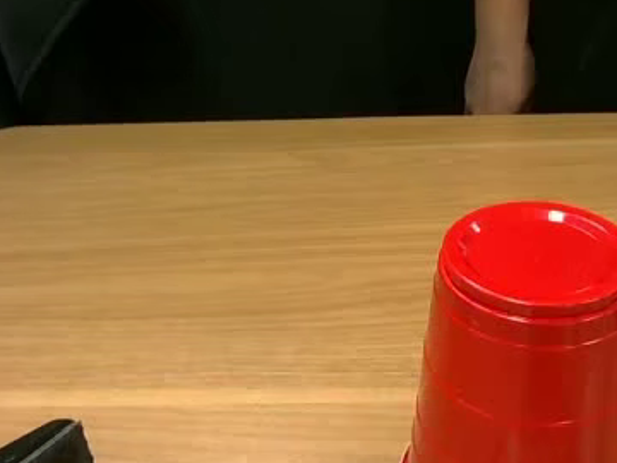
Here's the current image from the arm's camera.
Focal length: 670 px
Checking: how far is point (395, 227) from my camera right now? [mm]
440 millimetres
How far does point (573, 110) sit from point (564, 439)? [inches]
20.4 inches
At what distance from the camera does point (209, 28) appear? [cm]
64.5 centimetres
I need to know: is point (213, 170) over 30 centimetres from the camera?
yes
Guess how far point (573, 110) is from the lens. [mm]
639 millimetres
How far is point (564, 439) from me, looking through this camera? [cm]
19.1 centimetres
